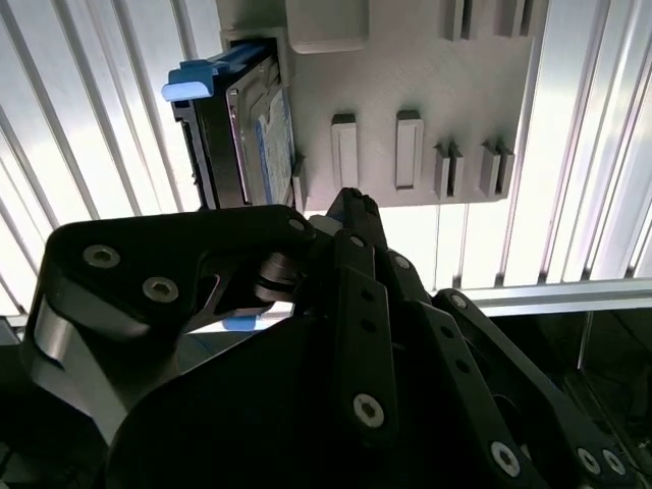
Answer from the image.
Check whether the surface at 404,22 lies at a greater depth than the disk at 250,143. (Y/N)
Y

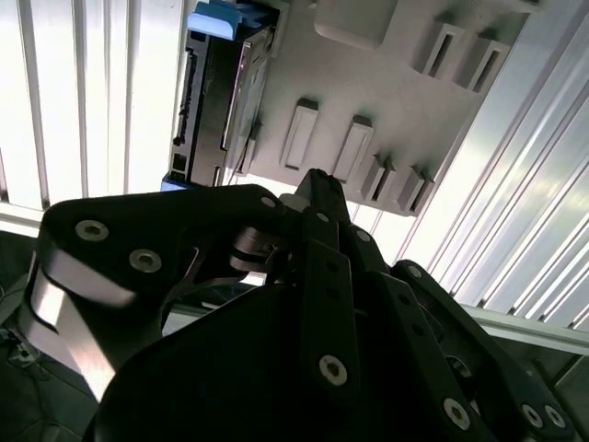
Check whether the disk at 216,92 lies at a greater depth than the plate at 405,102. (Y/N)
N

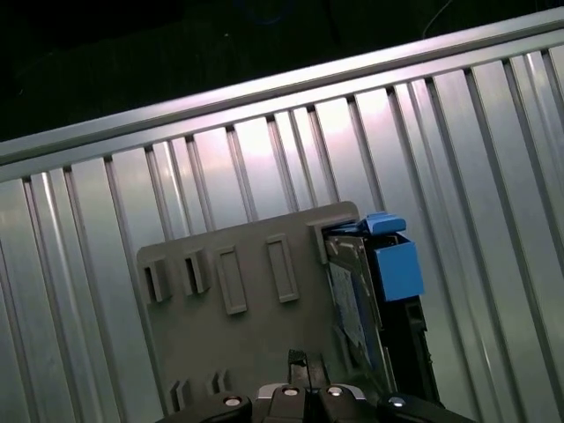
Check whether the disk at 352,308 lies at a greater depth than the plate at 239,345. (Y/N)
N

